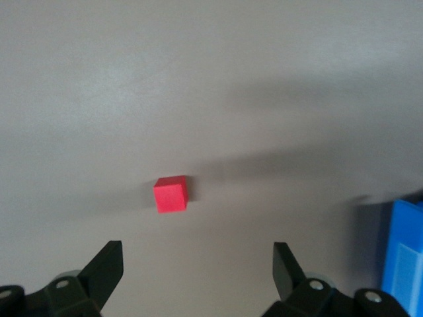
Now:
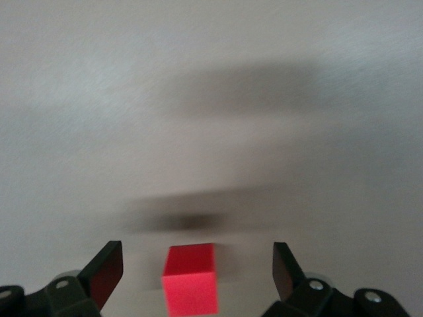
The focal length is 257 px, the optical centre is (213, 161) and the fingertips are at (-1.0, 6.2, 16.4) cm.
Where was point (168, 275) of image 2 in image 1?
[157, 186]
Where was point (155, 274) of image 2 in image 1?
[148, 195]
